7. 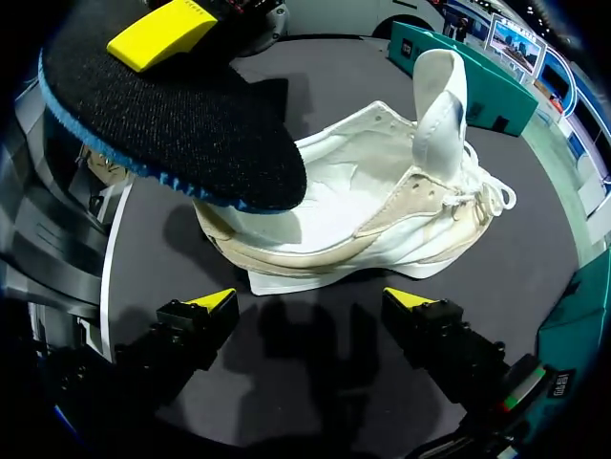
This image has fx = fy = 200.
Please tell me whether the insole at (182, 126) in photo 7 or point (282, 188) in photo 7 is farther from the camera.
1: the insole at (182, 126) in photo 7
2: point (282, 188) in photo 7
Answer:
2
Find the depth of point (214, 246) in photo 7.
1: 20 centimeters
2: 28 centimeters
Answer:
1
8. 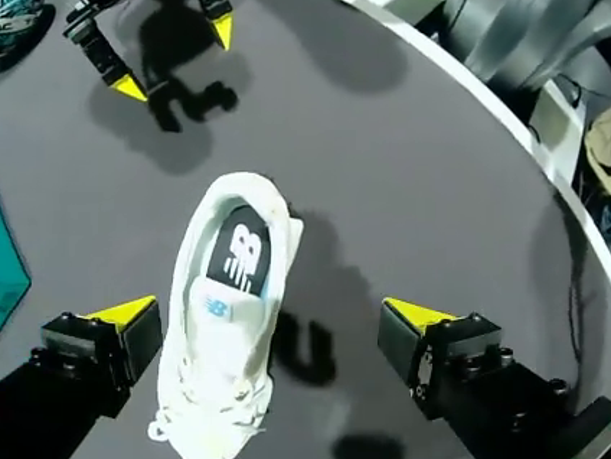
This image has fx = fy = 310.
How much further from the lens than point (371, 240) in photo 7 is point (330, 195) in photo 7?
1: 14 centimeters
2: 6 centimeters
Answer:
2
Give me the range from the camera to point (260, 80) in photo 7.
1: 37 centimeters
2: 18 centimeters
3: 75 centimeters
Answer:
1
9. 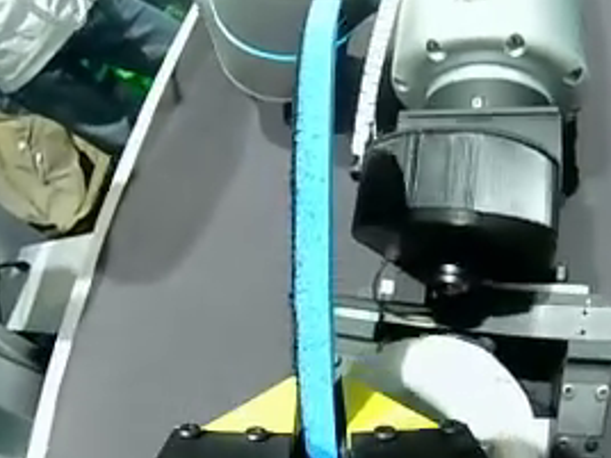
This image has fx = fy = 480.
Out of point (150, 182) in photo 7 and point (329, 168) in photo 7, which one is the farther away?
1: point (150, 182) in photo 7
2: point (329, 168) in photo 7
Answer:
1
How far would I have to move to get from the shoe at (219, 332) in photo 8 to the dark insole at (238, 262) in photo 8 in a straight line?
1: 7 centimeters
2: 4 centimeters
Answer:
1
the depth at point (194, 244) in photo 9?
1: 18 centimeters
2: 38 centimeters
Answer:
2
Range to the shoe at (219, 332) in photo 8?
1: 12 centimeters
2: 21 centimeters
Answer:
2
